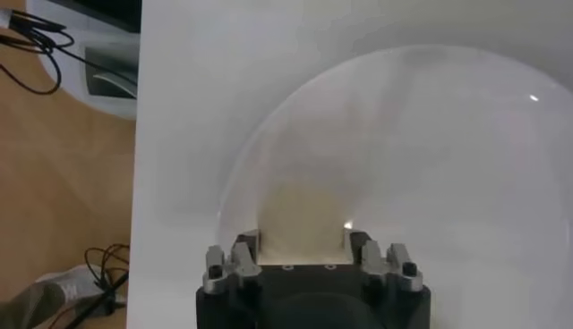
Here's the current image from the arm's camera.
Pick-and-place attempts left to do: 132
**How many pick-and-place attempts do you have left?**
132 attempts

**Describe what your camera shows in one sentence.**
My gripper is holding a pale yellowish object over a large, round, white plate on a white surface, with a wooden-looking floor, dark cables and part of someone's leg and shoe at the left.

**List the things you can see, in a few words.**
Gripper, pale yellowish object, plate, white surface, cables, floor, shoe

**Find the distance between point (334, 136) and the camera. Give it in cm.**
22.8 centimeters.

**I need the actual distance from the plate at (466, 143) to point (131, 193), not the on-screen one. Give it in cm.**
109.1 centimeters.

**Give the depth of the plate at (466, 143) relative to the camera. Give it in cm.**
22.8 centimeters.

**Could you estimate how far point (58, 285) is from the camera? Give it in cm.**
102.5 centimeters.

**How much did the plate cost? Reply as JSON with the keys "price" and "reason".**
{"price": null, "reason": "The plate's price can't be told from the photo."}

